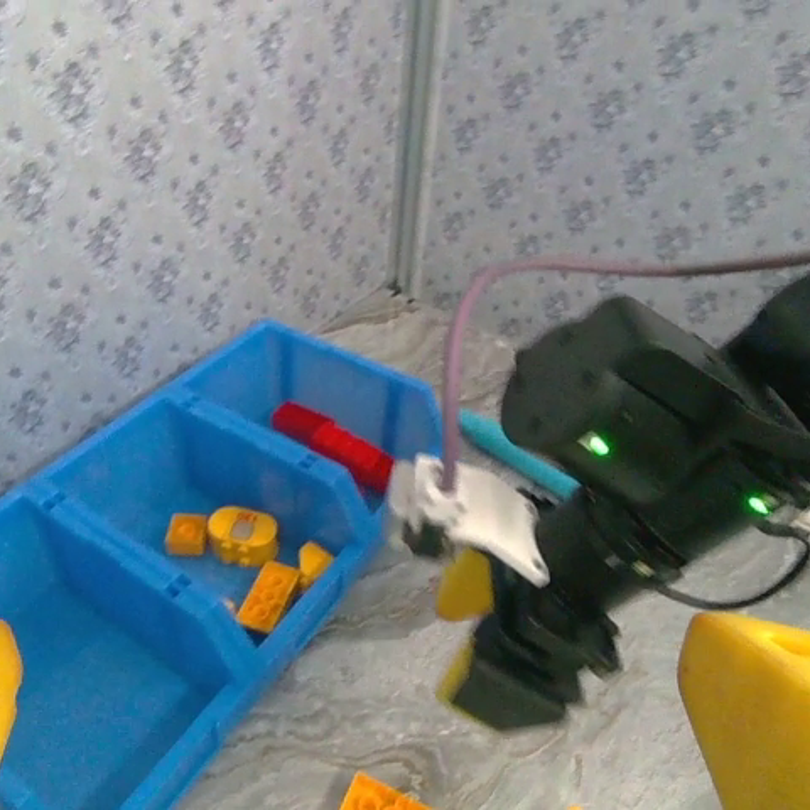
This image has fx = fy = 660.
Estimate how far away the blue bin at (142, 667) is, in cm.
54.6
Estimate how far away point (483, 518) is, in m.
0.318
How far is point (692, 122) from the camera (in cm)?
70.4
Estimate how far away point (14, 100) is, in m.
0.496
